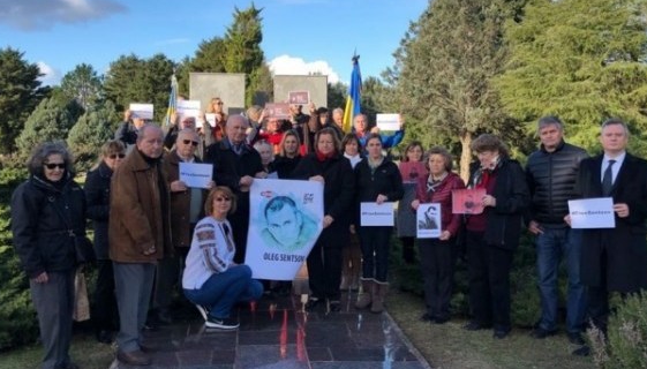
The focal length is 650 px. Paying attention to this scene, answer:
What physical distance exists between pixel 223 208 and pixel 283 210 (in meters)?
0.98

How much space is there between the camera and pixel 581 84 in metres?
33.2

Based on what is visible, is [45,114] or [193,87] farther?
[45,114]

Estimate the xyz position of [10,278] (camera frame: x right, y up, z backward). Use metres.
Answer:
(-3.37, -1.01, -7.07)

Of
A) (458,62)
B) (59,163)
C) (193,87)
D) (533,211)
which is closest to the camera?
(59,163)

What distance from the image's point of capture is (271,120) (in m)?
10.6

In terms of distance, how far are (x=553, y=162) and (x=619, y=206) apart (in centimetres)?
110

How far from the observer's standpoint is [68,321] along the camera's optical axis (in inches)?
225

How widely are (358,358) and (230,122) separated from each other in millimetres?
3125

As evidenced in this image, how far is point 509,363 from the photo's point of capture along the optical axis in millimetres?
6042

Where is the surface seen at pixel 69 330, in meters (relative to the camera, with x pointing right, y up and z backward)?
(-2.23, -1.28, -5.77)

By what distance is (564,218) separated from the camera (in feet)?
21.1

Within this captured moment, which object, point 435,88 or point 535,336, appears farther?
point 435,88

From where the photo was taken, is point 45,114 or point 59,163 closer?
point 59,163

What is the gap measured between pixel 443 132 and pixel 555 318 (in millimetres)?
35989

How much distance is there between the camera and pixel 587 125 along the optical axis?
29.8m

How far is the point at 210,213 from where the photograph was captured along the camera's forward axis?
6907 mm

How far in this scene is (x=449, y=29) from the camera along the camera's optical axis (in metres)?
41.4

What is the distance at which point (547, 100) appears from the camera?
34870mm

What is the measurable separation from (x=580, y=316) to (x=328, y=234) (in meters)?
2.89

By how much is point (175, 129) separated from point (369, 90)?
46.5m

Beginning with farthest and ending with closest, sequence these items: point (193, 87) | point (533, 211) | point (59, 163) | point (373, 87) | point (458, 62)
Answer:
1. point (373, 87)
2. point (458, 62)
3. point (193, 87)
4. point (533, 211)
5. point (59, 163)

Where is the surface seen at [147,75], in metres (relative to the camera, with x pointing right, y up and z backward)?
(-18.70, 11.55, -69.15)
